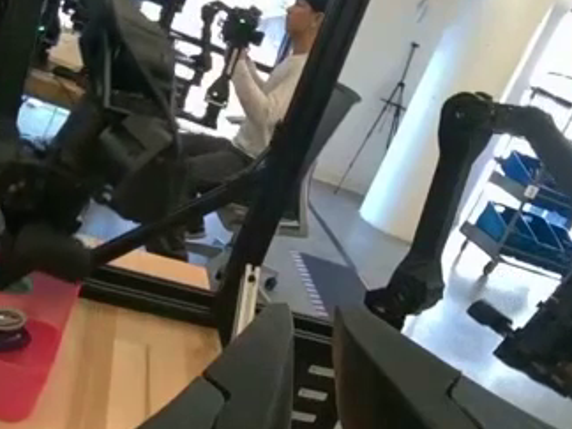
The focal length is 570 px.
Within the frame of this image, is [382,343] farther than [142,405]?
No

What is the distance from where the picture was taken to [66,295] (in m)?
0.61

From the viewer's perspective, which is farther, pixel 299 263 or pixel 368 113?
pixel 368 113

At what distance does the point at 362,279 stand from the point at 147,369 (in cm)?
309.3

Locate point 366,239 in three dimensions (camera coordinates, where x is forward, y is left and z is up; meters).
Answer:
(4.520, -0.624, -0.196)

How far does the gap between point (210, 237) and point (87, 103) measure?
7.461 ft

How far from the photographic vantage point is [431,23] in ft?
15.08

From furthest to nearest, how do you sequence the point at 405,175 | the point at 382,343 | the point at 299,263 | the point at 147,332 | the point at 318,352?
1. the point at 405,175
2. the point at 299,263
3. the point at 318,352
4. the point at 147,332
5. the point at 382,343

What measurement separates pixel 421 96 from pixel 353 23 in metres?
4.16

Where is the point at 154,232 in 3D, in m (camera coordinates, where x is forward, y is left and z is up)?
(0.721, 0.168, -0.023)

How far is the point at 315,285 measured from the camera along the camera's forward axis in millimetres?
3277

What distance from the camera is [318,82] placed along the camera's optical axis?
0.68m

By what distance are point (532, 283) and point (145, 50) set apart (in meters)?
4.98

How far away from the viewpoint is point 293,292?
3.07 meters

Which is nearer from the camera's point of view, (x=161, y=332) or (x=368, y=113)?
(x=161, y=332)

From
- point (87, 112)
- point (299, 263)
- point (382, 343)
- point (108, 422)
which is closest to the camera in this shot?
point (382, 343)

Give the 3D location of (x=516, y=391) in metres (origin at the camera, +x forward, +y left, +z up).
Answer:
(3.109, -1.247, -0.959)

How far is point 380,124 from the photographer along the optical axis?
4.89m

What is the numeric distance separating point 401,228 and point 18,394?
4.34m

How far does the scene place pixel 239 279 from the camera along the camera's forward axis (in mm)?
754

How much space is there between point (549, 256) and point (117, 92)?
490.7cm

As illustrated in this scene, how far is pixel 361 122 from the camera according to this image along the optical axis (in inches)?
191.58

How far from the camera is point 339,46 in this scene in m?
0.67
